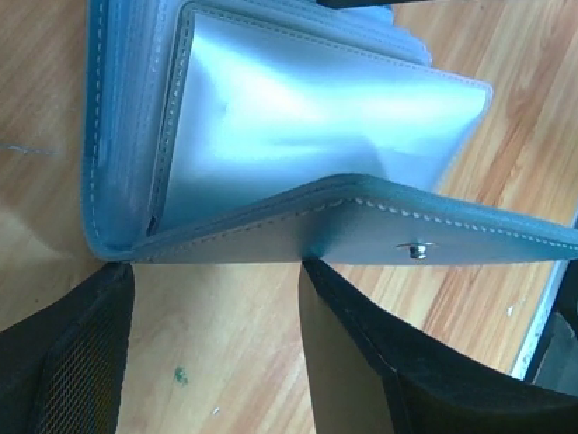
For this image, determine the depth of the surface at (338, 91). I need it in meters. 0.144 meters
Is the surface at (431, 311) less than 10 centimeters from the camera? no
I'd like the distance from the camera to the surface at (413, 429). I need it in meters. 0.065 meters
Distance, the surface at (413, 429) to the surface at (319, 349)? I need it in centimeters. 5.3 centimeters
